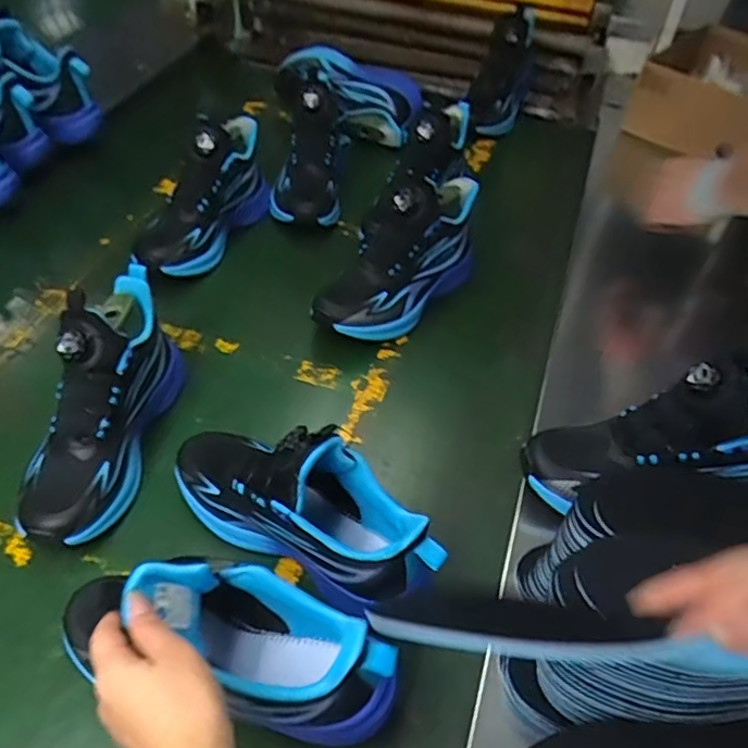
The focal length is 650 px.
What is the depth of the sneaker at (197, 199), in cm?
86.4
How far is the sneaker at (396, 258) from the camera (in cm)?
76.2
